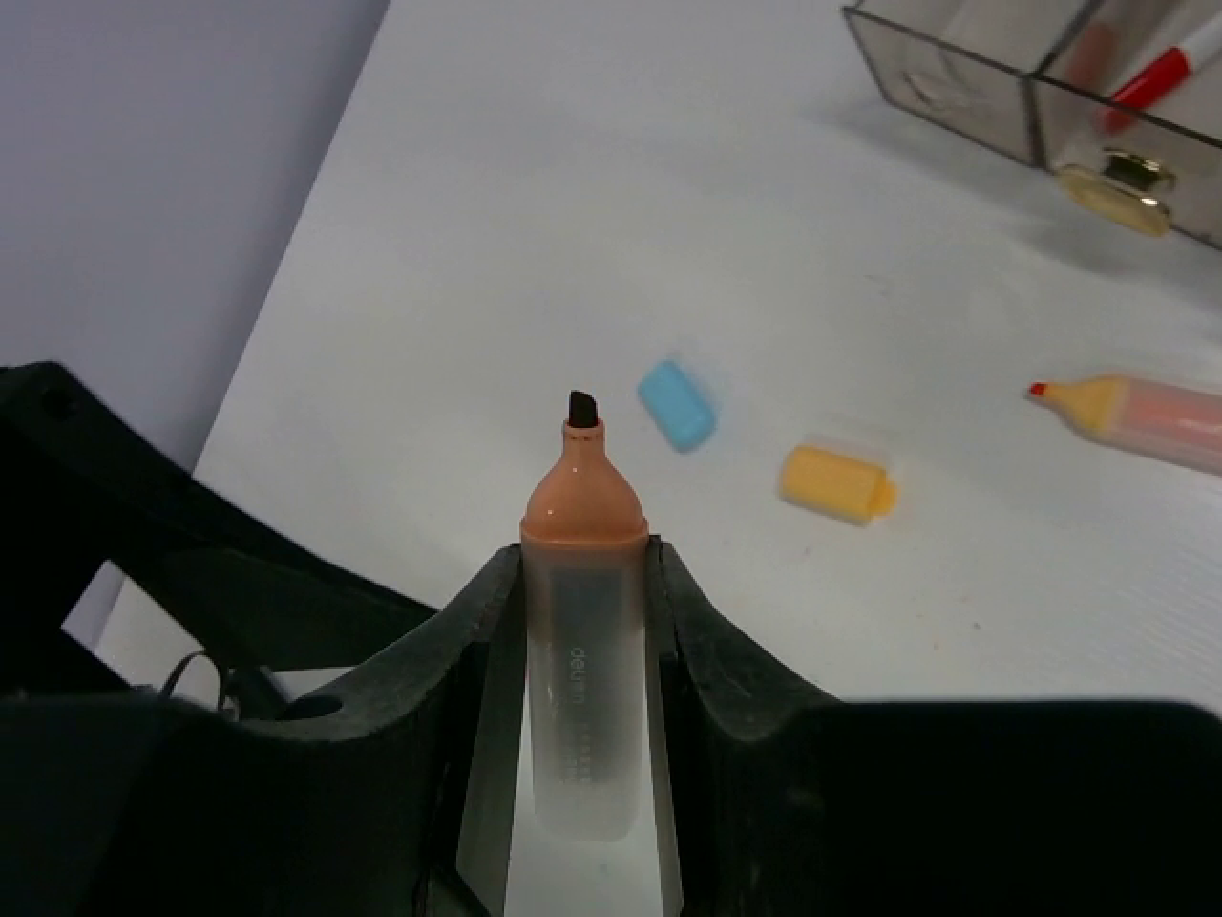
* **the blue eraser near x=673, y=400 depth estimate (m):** 0.36
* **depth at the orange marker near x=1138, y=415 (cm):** 26
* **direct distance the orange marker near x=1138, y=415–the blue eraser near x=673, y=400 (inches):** 7
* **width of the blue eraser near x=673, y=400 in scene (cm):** 2
